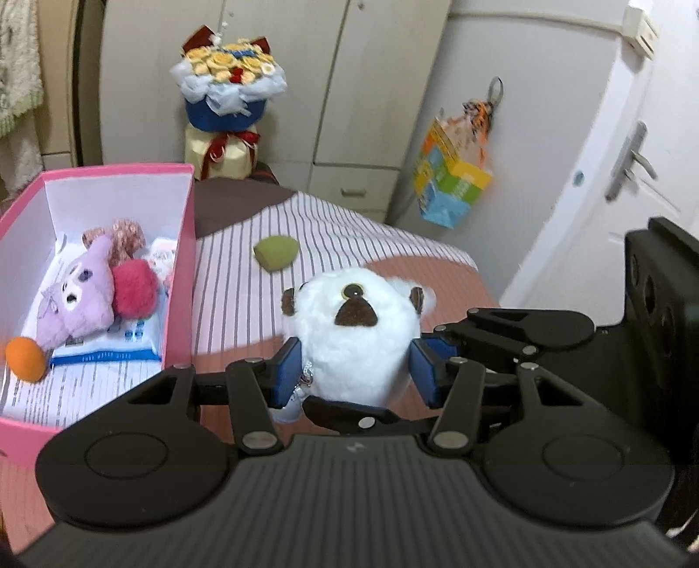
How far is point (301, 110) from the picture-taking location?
90.9 cm

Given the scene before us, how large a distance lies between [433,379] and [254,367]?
0.06 m

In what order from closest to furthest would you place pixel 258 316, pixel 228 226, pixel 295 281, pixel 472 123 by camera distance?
1. pixel 258 316
2. pixel 295 281
3. pixel 228 226
4. pixel 472 123

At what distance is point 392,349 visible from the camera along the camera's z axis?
0.15 metres

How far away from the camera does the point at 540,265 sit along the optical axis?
0.70 m

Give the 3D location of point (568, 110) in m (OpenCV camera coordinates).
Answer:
(0.459, -0.340, 0.520)

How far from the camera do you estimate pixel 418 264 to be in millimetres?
466

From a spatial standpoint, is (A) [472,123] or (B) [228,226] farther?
(A) [472,123]

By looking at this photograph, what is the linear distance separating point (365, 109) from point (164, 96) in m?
0.63

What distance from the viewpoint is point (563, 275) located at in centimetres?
74.6

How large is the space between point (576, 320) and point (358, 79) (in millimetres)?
980

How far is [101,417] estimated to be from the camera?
0.05 m

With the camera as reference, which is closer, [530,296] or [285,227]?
[285,227]

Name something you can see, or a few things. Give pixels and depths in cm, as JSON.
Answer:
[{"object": "striped bedspread", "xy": [332, 236], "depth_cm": 46.7}, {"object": "purple plush toy", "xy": [77, 302], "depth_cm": 18.5}]

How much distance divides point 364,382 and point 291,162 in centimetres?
98.5

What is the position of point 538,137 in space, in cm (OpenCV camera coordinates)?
(42.2, -30.2, 61.4)

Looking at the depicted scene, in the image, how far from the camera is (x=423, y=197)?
85.5cm

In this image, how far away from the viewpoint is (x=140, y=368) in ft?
0.75
